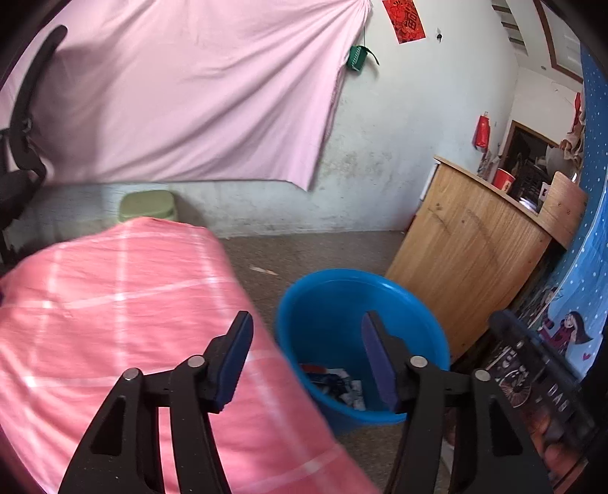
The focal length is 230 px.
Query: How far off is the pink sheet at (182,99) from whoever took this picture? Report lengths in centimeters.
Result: Estimated at 64 centimeters.
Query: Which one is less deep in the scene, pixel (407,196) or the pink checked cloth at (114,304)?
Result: I'd say the pink checked cloth at (114,304).
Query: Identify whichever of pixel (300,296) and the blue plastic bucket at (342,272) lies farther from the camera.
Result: the blue plastic bucket at (342,272)
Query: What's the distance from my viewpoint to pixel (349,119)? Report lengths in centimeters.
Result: 109 centimeters, roughly.
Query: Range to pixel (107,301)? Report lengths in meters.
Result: Its depth is about 0.17 meters.
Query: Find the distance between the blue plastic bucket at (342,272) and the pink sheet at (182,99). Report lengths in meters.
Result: roughly 0.85 meters
